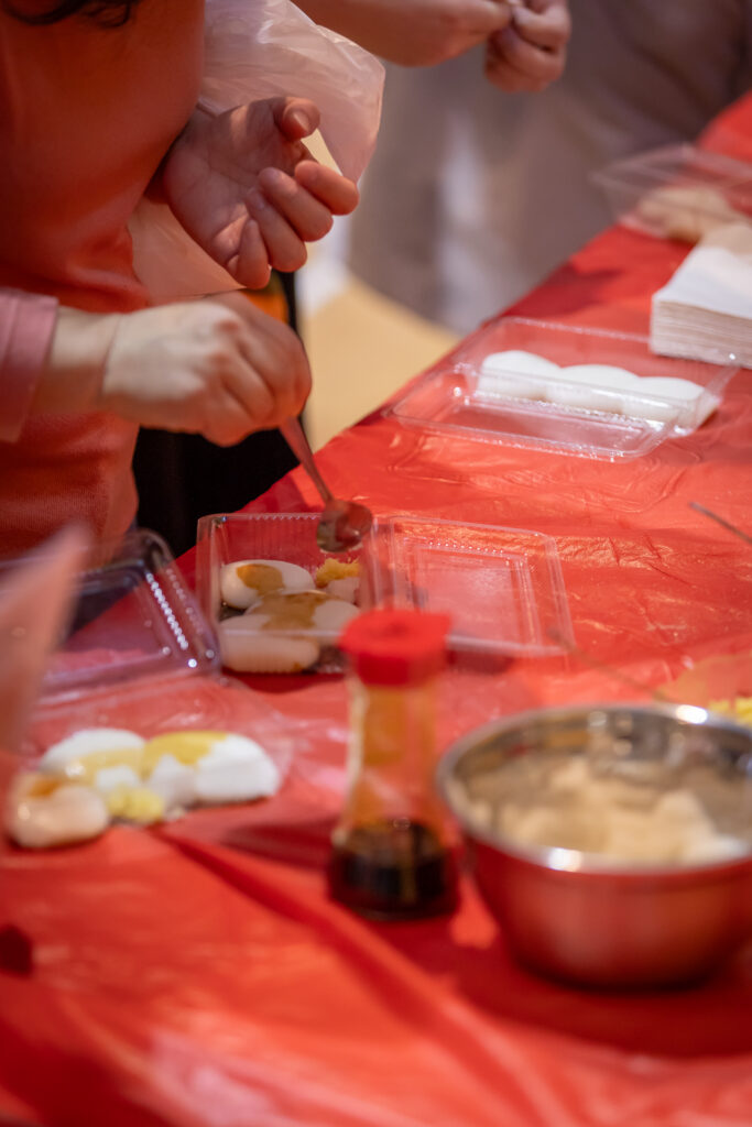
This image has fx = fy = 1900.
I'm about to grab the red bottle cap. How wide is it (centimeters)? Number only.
4
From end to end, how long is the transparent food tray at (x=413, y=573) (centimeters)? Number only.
21
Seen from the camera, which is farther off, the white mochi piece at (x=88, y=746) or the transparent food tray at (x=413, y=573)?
transparent food tray
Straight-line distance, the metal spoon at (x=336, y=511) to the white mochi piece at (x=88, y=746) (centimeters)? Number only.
25
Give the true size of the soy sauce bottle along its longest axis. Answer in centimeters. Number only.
13
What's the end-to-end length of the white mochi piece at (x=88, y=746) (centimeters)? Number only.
5
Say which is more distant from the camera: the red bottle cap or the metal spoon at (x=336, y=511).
metal spoon
